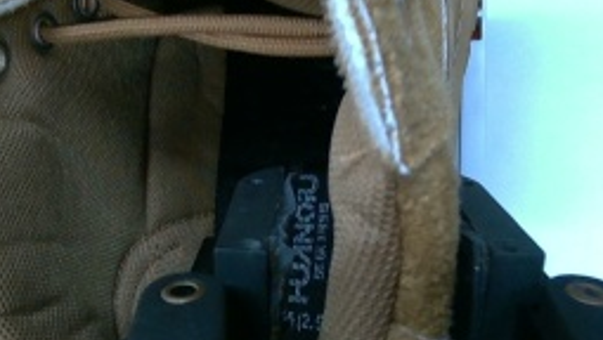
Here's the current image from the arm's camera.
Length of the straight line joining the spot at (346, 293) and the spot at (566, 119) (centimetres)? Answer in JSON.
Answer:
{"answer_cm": 32.5}
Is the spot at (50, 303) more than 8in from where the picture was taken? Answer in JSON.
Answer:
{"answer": false}
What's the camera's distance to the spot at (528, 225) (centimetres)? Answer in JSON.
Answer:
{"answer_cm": 34.8}
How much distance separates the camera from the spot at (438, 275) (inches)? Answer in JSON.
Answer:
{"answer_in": 2.9}
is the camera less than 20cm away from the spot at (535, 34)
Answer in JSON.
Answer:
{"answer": false}
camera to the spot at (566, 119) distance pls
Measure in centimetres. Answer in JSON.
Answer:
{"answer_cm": 34.6}
